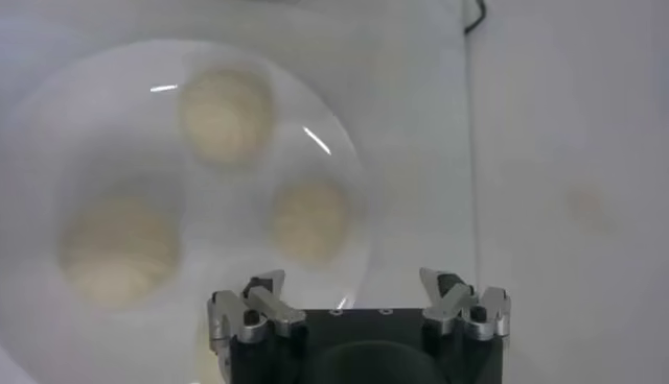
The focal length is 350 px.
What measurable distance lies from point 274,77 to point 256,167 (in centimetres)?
9.5

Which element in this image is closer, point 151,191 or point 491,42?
point 151,191

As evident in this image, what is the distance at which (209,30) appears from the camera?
331 millimetres

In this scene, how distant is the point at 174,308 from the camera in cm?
29.8

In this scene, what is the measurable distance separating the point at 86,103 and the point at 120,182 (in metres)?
0.07

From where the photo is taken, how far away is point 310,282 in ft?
1.17

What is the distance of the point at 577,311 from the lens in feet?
1.24

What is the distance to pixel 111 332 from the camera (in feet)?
0.90

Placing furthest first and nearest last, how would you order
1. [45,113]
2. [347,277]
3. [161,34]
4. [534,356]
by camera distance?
[534,356], [347,277], [161,34], [45,113]

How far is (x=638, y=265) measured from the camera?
32.9 centimetres

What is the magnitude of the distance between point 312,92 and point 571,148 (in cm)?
29.0

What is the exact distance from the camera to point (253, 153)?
33.8cm

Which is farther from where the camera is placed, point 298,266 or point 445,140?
point 445,140

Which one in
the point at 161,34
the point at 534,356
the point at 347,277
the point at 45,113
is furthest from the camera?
the point at 534,356

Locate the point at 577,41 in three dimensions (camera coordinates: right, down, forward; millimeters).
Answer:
(255, -167, 362)

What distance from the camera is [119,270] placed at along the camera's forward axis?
28.1cm

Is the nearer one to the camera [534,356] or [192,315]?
[192,315]

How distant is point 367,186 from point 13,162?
0.31m

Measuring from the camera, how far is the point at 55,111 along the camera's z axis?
268 millimetres

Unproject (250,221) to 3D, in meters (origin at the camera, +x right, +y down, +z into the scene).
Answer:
(-0.084, 0.022, 0.333)

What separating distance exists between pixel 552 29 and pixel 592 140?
0.13 metres

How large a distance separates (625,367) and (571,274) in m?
0.10

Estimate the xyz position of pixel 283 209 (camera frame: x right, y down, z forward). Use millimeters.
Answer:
(-54, 11, 349)
